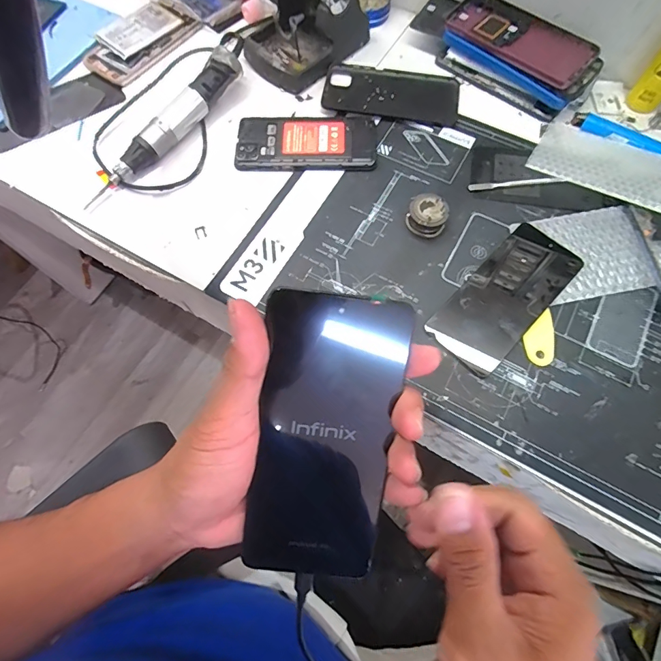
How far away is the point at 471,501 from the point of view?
0.580 ft

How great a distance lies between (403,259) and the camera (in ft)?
1.373

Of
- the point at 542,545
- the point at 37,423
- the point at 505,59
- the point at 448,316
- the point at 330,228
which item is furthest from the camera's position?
the point at 37,423

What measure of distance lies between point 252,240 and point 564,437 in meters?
0.342

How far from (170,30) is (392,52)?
0.288 m

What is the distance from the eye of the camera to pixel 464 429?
14.06 inches

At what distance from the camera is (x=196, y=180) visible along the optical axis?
0.454 metres

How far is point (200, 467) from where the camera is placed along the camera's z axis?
19.5 centimetres

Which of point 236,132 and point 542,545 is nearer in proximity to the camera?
point 542,545

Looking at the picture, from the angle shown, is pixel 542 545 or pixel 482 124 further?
pixel 482 124

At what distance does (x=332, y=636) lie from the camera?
1.353ft

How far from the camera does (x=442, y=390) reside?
368 mm

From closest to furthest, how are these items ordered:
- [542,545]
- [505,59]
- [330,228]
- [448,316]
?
[542,545] < [448,316] < [330,228] < [505,59]

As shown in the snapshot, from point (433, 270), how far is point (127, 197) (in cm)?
33.3

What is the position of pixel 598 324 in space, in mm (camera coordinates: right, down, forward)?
(253, -6, 393)

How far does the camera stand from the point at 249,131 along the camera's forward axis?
1.554 feet

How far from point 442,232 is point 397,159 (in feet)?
0.350

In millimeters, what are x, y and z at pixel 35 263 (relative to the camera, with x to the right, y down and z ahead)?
(-781, -178, 1102)

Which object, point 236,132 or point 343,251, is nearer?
point 343,251

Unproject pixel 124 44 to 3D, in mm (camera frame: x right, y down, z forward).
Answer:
(-261, -362, 527)

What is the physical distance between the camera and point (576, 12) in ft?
1.573

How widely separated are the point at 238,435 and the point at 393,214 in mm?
318

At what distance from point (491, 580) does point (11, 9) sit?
27.1 cm
